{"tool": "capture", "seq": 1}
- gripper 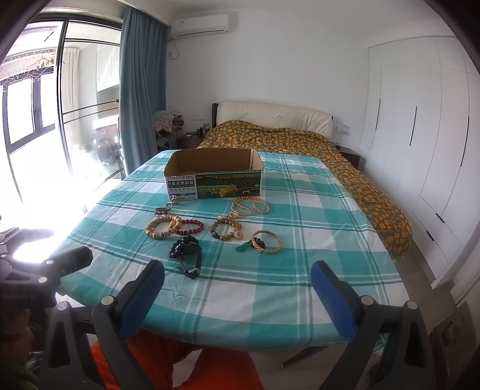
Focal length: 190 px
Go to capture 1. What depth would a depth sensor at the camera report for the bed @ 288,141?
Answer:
2.13 m
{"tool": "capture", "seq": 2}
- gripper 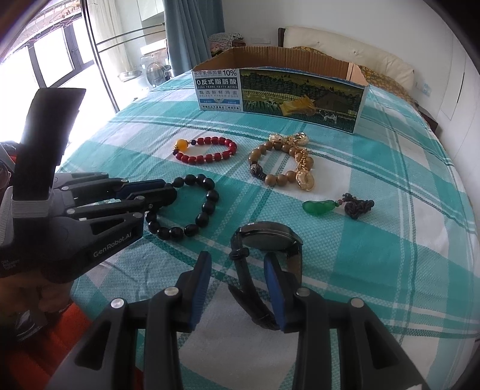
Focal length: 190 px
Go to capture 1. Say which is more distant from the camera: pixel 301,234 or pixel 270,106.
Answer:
pixel 270,106
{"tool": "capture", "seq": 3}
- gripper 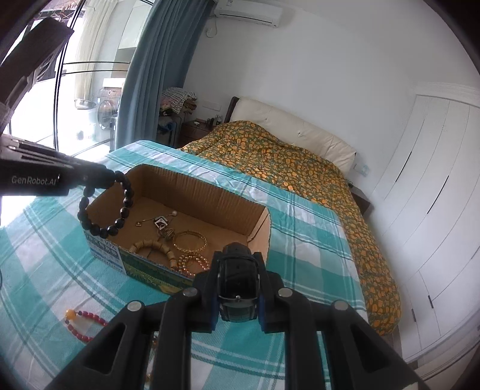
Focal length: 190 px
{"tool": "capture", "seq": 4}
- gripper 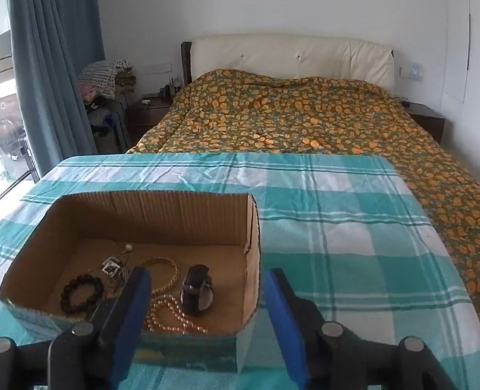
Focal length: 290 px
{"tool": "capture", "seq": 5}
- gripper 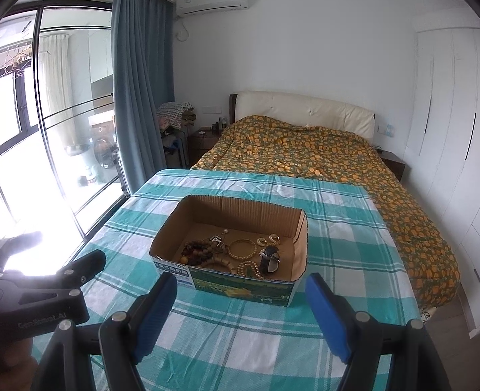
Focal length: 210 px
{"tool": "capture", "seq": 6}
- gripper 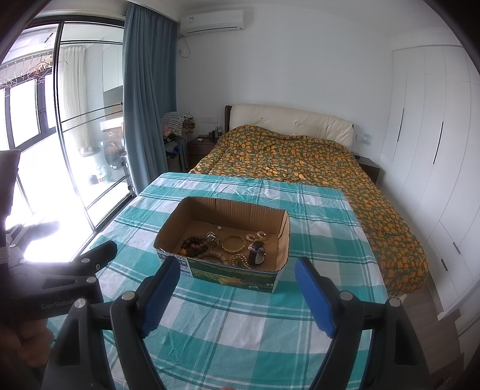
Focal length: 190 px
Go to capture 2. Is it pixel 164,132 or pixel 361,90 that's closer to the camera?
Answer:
pixel 361,90
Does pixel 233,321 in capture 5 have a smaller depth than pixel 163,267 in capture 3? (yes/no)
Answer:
no
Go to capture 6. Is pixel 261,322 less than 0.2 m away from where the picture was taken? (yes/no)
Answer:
no
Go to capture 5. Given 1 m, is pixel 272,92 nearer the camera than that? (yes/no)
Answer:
no
